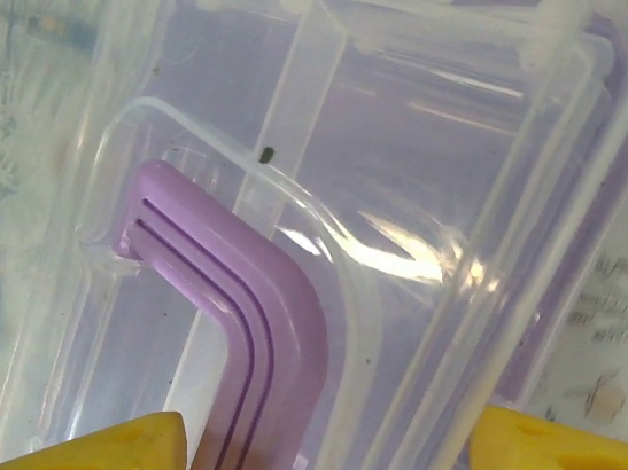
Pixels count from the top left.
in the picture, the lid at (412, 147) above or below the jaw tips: Above
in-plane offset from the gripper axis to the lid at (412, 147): Right 0.04 m and up 0.04 m
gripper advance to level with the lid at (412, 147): 0.11 m
